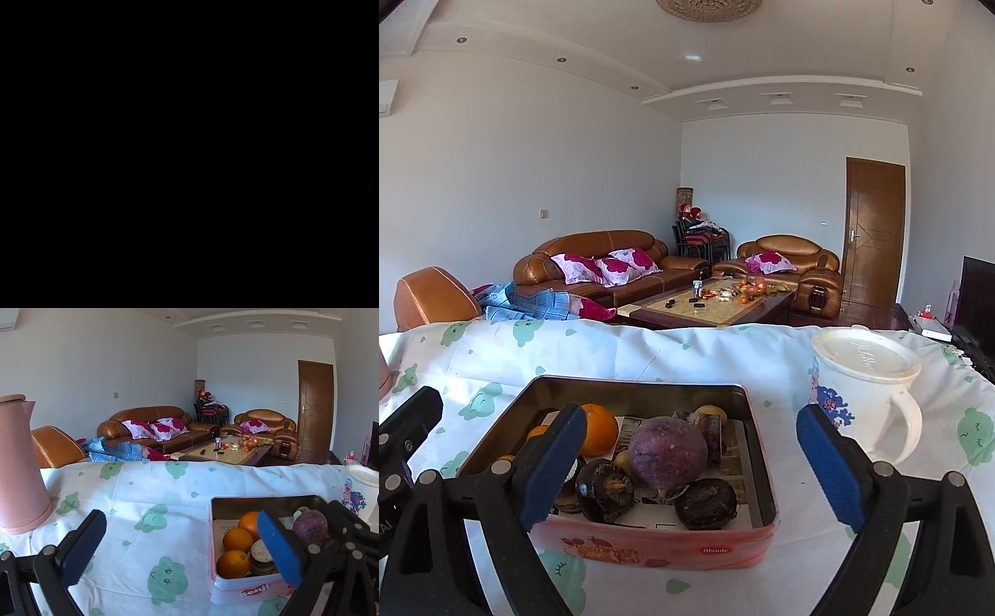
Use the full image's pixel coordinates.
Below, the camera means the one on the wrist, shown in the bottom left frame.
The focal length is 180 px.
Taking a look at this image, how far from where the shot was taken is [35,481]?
0.24 meters

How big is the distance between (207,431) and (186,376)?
5.719 feet

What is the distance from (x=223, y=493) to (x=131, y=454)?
1.24 metres

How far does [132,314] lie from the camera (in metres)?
2.40

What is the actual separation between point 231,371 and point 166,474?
4.42m

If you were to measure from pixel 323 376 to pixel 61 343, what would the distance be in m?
5.01

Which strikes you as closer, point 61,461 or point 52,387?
point 61,461

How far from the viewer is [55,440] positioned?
1.01 meters

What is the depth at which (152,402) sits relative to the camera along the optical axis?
3.33 metres

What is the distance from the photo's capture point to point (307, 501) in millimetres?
263

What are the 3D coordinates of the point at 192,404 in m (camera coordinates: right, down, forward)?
(0.094, -1.444, 4.450)

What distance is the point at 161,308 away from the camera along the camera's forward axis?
2508 mm

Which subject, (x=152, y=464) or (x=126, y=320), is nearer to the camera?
(x=152, y=464)

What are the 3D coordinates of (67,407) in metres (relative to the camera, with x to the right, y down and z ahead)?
(-1.653, -0.734, 1.978)

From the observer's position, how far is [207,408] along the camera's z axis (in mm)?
3988

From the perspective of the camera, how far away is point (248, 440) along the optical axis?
81.58 inches

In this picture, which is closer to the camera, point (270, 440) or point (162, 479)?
point (162, 479)
